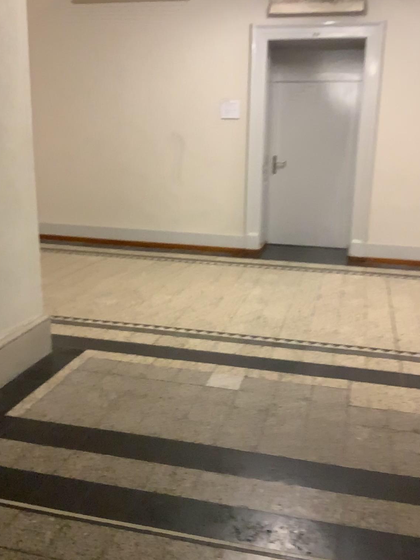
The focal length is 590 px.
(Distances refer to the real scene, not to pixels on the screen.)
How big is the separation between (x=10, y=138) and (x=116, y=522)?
2120 millimetres

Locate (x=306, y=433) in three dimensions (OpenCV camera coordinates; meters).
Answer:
(0.46, 0.74, 2.87)

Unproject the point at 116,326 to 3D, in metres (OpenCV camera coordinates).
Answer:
(-0.68, 0.33, 4.32)

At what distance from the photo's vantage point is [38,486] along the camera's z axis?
2447mm

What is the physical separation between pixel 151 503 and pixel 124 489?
15 centimetres

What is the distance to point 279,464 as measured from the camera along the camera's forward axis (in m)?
2.62

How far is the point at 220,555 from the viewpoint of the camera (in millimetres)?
2078

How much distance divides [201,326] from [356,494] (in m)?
2.12

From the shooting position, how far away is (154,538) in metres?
2.15

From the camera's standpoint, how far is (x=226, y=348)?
3.96m

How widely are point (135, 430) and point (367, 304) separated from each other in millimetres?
2613

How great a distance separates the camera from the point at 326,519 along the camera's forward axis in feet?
7.46

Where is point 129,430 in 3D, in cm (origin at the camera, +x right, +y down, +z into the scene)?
(-39, 73, 288)

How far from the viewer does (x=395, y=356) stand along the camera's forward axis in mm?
3816

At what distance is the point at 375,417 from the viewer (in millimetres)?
3039

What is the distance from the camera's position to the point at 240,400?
3220mm
